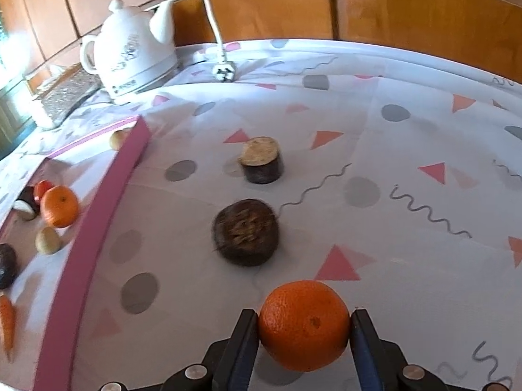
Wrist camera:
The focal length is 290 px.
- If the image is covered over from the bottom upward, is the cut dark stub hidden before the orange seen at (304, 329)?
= no
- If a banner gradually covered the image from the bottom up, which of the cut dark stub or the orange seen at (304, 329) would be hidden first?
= the orange
